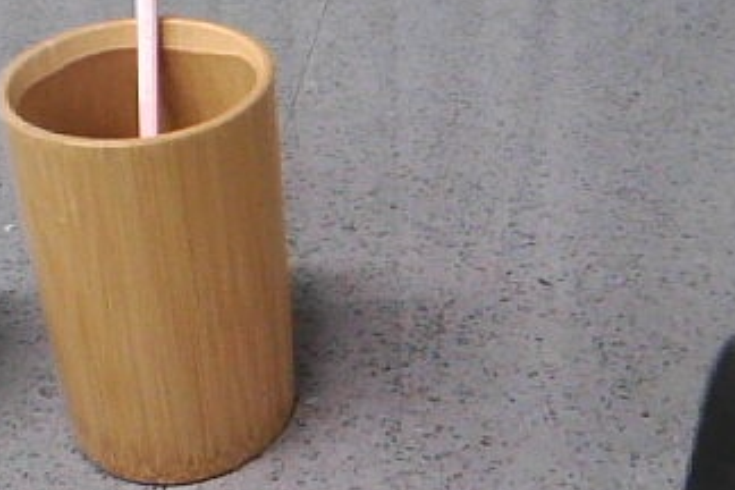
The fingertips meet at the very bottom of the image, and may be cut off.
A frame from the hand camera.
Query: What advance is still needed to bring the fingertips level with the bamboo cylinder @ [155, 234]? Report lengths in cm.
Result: approximately 18.3cm
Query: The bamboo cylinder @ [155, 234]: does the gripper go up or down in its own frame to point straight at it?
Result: down
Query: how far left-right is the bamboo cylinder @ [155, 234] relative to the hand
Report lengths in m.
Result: left by 0.042m
